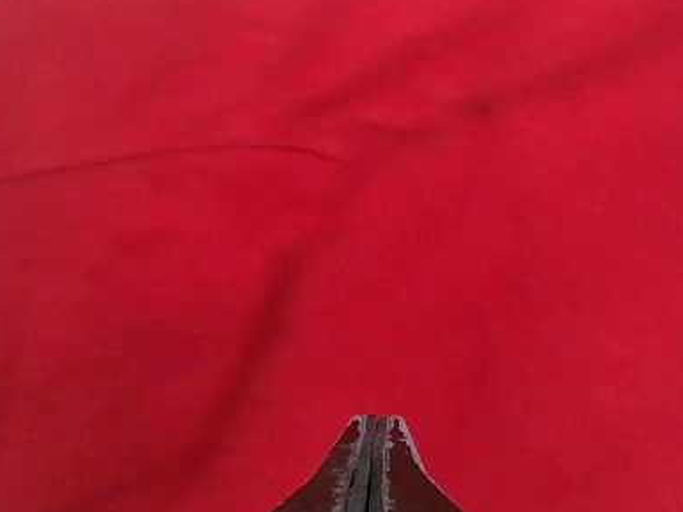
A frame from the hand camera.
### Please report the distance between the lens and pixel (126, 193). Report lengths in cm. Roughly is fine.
Maybe 25 cm.

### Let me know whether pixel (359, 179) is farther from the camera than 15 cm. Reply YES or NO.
YES

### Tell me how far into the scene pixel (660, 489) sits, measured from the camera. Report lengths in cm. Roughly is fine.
Approximately 27 cm.

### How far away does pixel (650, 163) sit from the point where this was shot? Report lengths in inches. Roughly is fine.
Pixel (650, 163) sits about 11 in away.

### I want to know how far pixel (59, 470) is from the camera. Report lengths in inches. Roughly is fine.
Depth: 10 in.

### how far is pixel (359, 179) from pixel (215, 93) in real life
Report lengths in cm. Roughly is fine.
Estimated: 6 cm.

